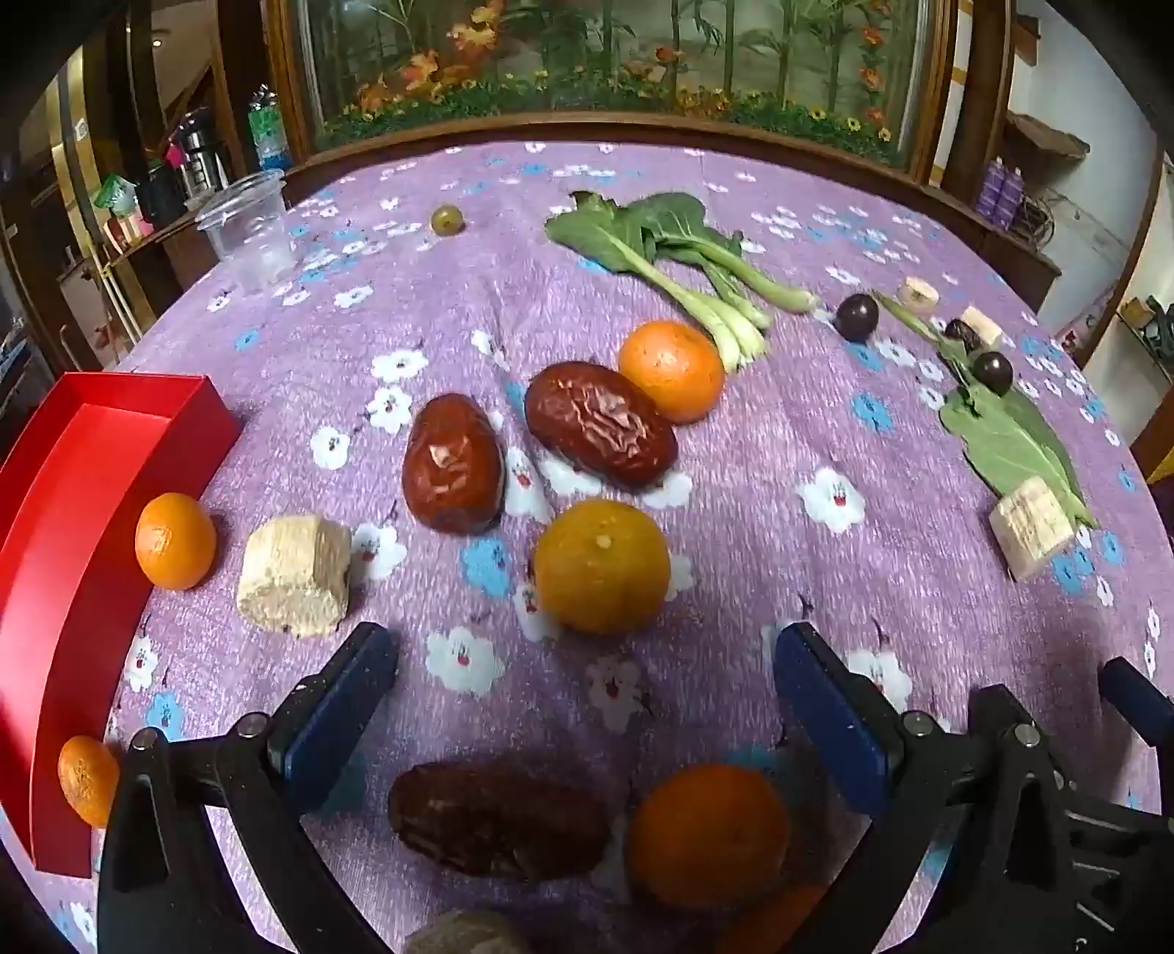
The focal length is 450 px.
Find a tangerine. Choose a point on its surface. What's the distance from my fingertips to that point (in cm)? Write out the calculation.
Where the fingertips would meet: pixel (584, 612), depth ≈ 13.1 cm
Tangerine: pixel (601, 561), depth ≈ 9.8 cm
Ahead = object depth - fingertip depth = 9.8 - 13.1 = -3.3 cm
Right of the fingertips ≈ 0.4 cm
Down from the fingertips ≈ -2.0 cm
Total distance = √(ahead² + right² + down²) = √((-3.3)² + 0.4² + (-2.0)²) = 3.9 cm
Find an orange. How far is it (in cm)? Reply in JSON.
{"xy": [711, 833], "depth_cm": 6.6}
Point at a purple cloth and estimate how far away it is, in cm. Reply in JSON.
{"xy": [825, 498], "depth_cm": 13.8}
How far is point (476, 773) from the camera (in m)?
0.076
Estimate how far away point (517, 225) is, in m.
0.270
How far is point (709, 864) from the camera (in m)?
0.061
